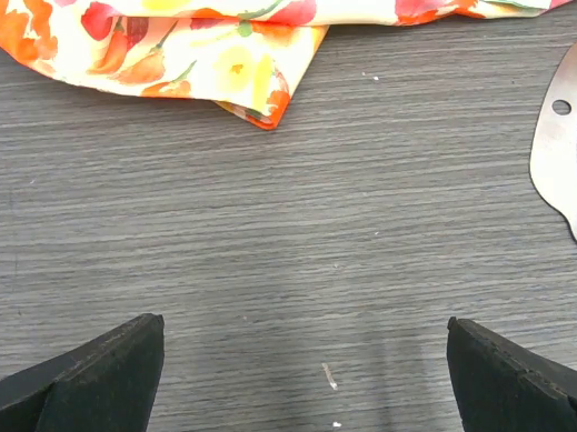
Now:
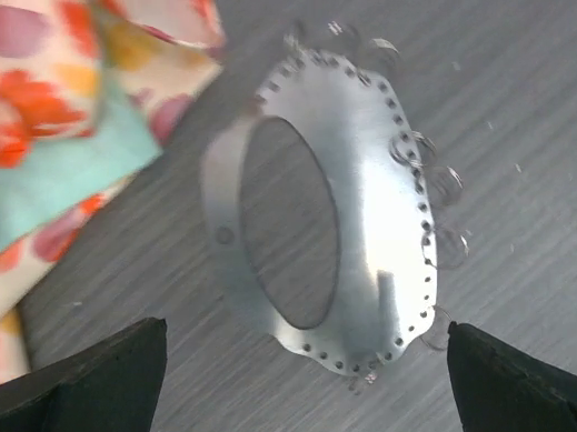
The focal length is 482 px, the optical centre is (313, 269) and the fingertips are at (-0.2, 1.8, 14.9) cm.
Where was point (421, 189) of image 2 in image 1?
out of view
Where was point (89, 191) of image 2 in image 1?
out of view
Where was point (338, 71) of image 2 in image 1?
out of view
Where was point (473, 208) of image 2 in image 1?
out of view
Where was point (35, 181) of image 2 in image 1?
out of view
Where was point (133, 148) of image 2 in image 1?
out of view
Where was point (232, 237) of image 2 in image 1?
[569, 113]
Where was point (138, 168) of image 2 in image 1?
[524, 4]
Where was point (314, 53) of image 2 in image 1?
out of view
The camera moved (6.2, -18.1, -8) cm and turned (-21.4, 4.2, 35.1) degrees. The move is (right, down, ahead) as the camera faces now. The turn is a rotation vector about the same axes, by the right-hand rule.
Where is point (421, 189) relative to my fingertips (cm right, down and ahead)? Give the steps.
Match in image 1: out of view, so can't triangulate
Depth by eye ≈ 25.5 cm
Right of the camera = (x − centre x) × depth ÷ focal length = (421 − 313) × 25.5 ÷ 482 = 5.7 cm
Down from the camera = (y − centre y) × depth ÷ focal length = (189 − 269) × 25.5 ÷ 482 = -4.2 cm
From the fingertips = (right, down, depth) − fingertips = (5.7, -4.2, 25.5) − (-0.2, 1.8, 14.9) = (5.9, -6.0, 10.6) cm
Between the fingers? no
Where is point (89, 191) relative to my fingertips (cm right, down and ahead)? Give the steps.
Match in image 1: out of view, so can't triangulate
Depth by eye ≈ 24.1 cm
Right of the camera = (x − centre x) × depth ÷ focal length = (89 − 313) × 24.1 ÷ 482 = -11.2 cm
Down from the camera = (y − centre y) × depth ÷ focal length = (191 − 269) × 24.1 ÷ 482 = -3.9 cm
From the fingertips = (right, down, depth) − fingertips = (-11.2, -3.9, 24.1) − (-0.2, 1.8, 14.9) = (-11.0, -5.7, 9.2) cm
Between the fingers? no
